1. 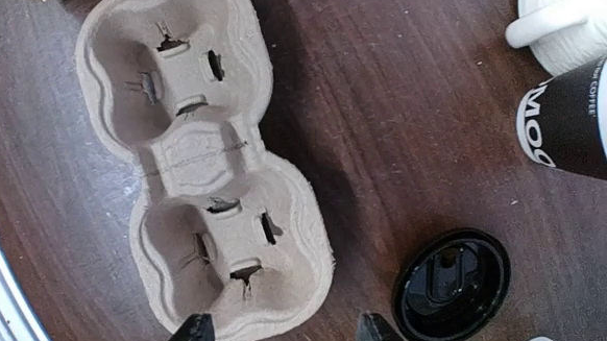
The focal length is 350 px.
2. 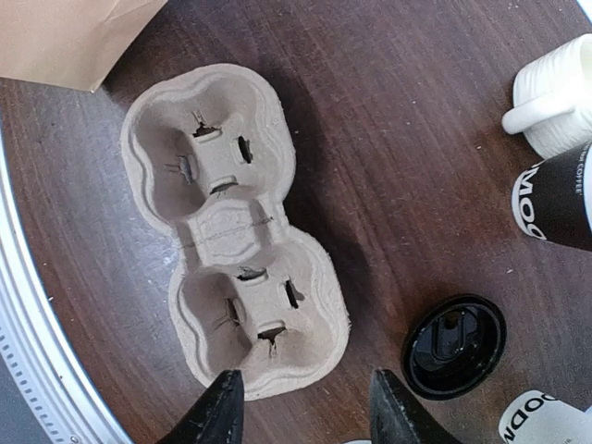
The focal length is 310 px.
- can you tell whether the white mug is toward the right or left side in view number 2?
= right
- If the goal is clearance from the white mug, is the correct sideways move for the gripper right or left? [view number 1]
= left
